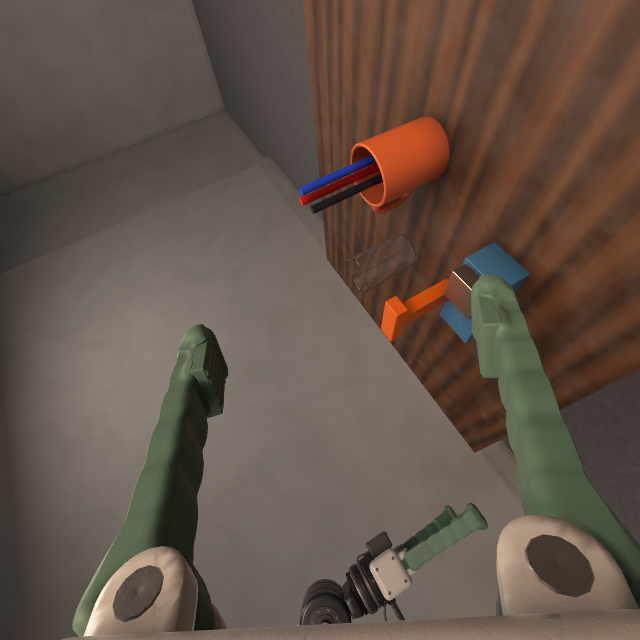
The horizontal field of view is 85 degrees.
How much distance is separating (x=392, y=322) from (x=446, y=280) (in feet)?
0.331

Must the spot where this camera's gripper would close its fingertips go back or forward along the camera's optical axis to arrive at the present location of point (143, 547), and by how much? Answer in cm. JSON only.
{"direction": "back", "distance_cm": 9.8}

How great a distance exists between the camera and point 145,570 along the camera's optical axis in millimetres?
70

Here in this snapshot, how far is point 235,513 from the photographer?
7.360 ft

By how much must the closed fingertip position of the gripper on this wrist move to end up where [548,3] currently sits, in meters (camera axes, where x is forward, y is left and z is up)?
(0.093, -0.166, 0.249)

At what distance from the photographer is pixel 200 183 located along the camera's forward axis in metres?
4.045

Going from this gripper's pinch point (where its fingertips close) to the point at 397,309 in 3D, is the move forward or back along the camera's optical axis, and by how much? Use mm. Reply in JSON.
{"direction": "forward", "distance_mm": 259}

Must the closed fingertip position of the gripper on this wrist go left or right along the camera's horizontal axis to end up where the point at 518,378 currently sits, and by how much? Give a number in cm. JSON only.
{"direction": "right", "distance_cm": 4.8}

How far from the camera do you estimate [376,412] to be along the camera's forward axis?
2490mm

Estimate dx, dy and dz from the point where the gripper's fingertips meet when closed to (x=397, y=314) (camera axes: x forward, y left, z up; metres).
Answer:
(0.256, -0.086, 0.011)

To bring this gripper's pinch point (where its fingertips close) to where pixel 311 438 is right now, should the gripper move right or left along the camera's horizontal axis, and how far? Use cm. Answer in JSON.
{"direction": "left", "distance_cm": 7.0}

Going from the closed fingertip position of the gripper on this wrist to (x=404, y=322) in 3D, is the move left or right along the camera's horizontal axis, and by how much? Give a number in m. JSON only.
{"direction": "right", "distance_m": 0.104}

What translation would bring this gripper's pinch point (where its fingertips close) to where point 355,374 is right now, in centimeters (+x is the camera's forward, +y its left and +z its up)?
(246.4, -25.9, -40.9)

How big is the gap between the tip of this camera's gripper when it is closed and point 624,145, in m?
0.281

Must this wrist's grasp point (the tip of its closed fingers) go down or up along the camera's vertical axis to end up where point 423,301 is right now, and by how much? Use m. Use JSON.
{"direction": "up", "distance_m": 0.029}

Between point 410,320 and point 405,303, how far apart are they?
27mm

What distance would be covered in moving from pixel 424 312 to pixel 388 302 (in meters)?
0.071

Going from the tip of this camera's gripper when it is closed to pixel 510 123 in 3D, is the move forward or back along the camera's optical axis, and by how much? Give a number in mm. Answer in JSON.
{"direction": "forward", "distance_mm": 168}

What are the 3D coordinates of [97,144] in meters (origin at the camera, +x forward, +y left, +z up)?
(4.325, 2.762, 2.179)

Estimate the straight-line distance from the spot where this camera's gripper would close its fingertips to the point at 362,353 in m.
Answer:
2.577
